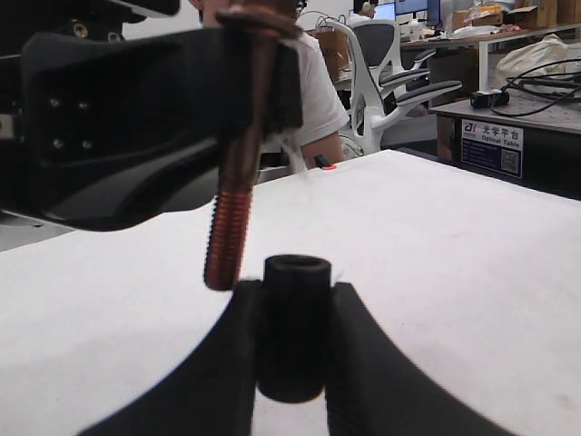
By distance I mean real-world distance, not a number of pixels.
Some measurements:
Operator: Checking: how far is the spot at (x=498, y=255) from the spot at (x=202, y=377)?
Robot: 14.3 in
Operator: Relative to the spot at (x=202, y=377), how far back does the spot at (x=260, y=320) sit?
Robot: 0.9 in
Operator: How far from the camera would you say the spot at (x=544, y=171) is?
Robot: 22.2 in
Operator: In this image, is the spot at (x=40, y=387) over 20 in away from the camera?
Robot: no
